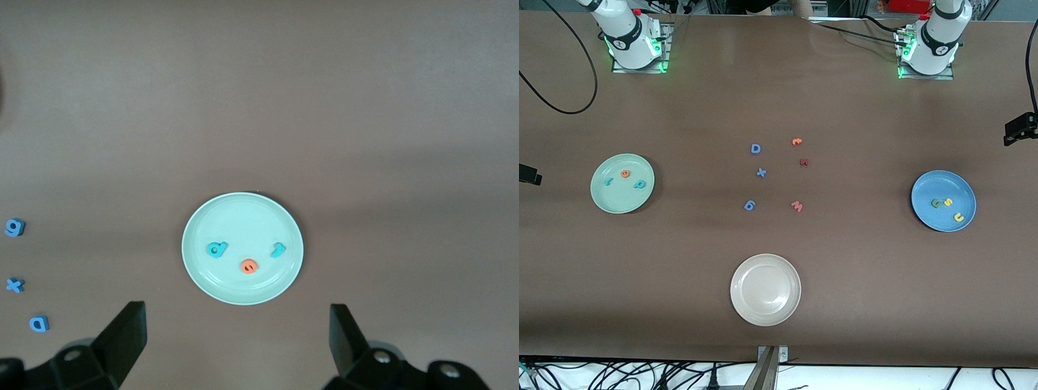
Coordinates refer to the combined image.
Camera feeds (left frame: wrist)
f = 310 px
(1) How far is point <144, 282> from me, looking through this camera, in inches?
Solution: 21.9in
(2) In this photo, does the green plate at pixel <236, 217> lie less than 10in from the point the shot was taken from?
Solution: nope
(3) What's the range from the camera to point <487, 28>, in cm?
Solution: 43.3cm
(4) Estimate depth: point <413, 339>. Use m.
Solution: 0.551m
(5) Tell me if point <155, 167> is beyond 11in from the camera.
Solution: yep
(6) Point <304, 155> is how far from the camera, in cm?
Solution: 48.7cm
